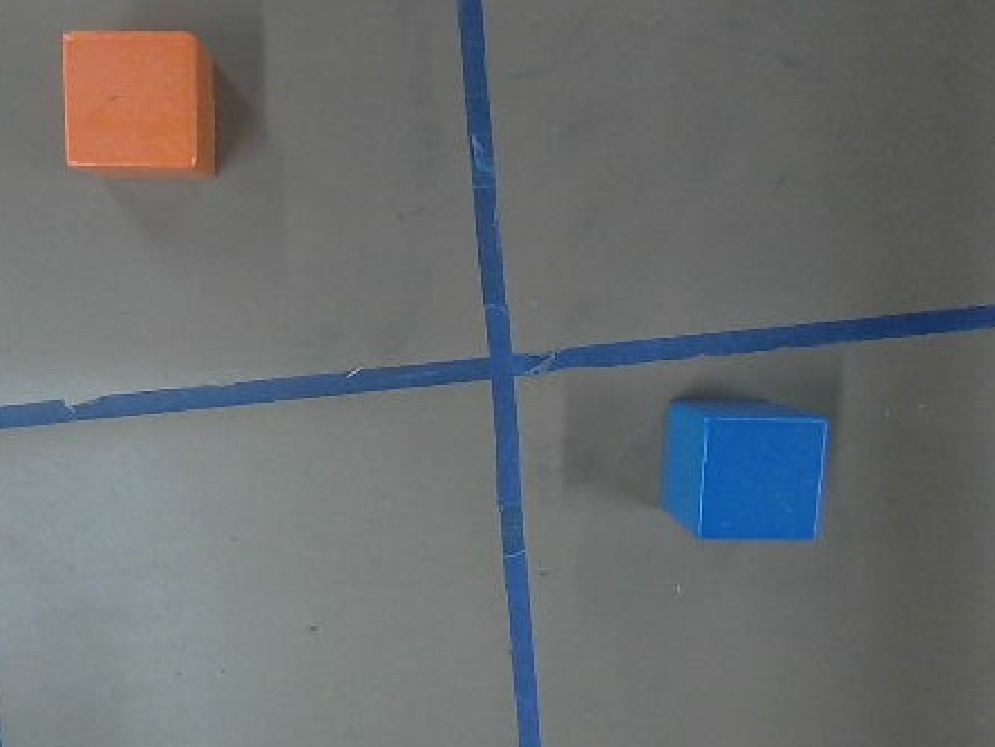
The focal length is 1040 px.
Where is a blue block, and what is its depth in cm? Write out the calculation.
Position in the image: (745, 468)
Edges: (664, 467), (823, 474)
Apparent span = sqrt((823 - 664)^2 + (474 - 467)^2) = 159 px
True span: about 6.4 cm
Depth = focal length * true span / apparent span = 1040 * 6.4 / 159 = 41.9 cm
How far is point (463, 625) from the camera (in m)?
0.469
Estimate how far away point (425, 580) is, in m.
0.466
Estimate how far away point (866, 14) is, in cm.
42.6
